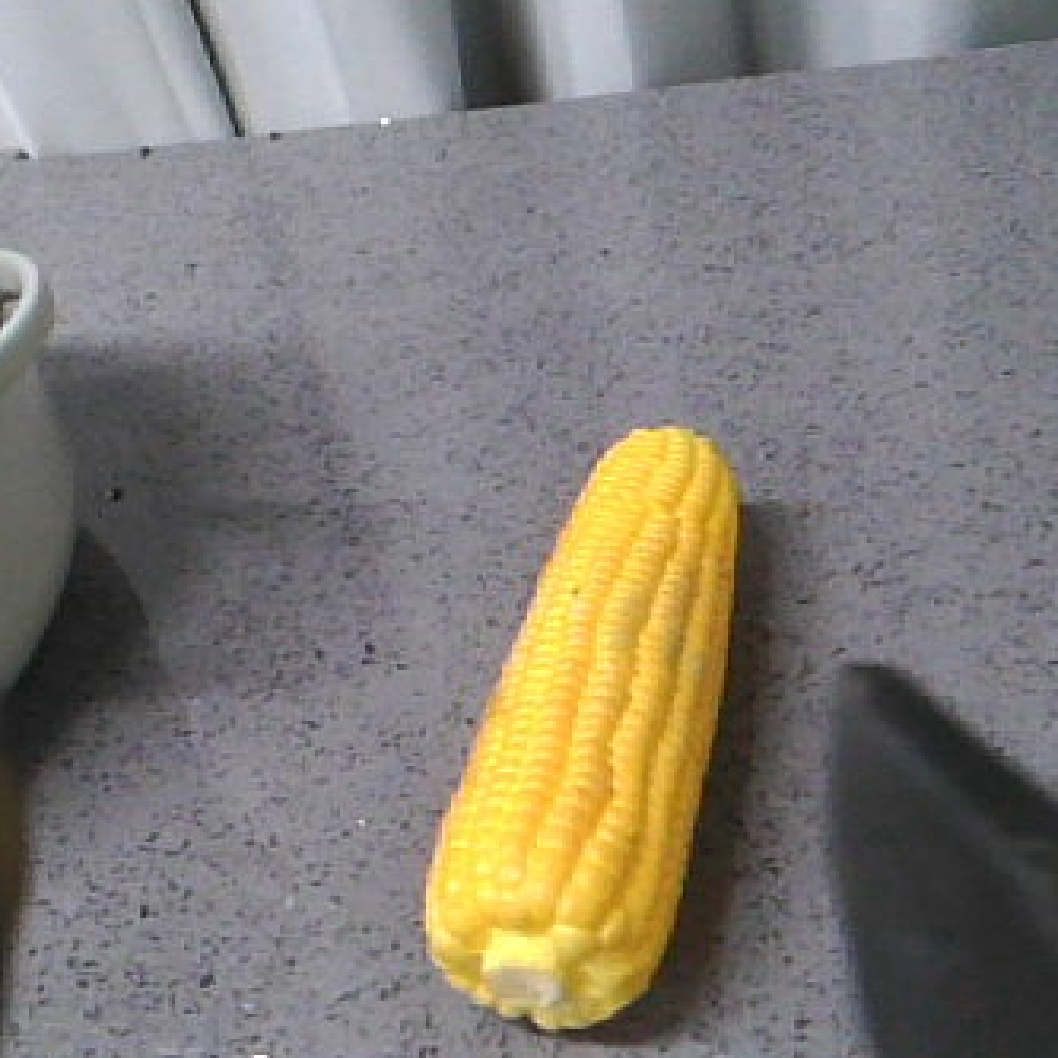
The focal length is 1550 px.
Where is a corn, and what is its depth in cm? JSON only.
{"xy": [560, 865], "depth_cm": 29.5}
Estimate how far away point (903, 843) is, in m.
0.100
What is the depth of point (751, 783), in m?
0.358
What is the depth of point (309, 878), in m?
0.364
